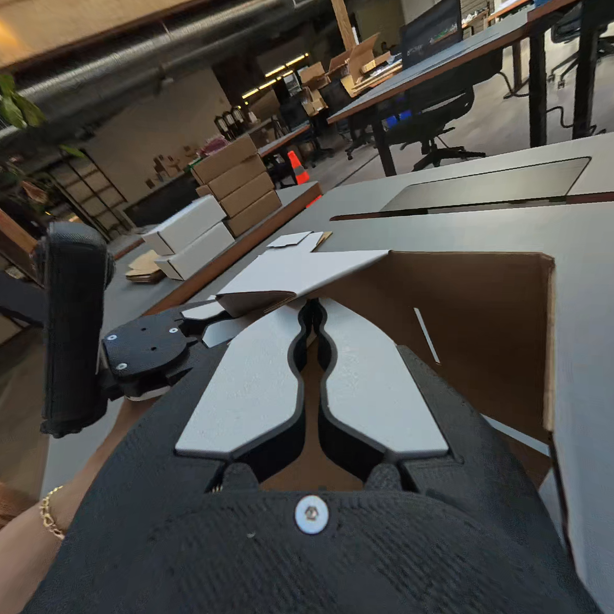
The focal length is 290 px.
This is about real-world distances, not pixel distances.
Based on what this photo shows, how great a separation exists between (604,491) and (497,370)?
0.07 meters

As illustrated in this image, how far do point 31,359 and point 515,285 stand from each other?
5744mm

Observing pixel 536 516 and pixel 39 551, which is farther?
pixel 39 551

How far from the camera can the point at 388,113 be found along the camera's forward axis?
6.132ft

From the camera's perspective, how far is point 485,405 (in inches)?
6.77

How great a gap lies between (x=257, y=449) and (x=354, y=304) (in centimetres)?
12.2

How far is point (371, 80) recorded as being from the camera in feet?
13.18

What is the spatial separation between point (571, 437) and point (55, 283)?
10.94 inches

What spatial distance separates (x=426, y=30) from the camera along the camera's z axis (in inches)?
80.96

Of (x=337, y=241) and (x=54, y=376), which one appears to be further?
(x=337, y=241)

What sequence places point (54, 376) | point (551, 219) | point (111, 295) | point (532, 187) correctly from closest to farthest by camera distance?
point (54, 376), point (551, 219), point (532, 187), point (111, 295)

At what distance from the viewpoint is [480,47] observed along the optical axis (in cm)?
122.0

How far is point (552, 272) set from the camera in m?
0.10

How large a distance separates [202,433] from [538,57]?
208.9 cm

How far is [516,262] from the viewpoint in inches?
4.26

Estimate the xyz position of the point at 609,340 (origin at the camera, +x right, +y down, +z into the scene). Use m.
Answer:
(0.190, 0.022, 0.175)

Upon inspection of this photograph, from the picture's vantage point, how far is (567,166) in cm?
34.8

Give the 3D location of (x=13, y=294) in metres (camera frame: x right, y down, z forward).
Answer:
(-1.010, -0.038, 1.006)

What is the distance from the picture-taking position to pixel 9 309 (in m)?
0.91

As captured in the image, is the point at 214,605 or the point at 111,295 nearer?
the point at 214,605

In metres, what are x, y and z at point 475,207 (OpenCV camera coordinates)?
(0.224, -0.130, 0.379)

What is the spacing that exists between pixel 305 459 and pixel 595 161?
0.45 metres

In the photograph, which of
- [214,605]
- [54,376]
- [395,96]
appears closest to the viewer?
[214,605]
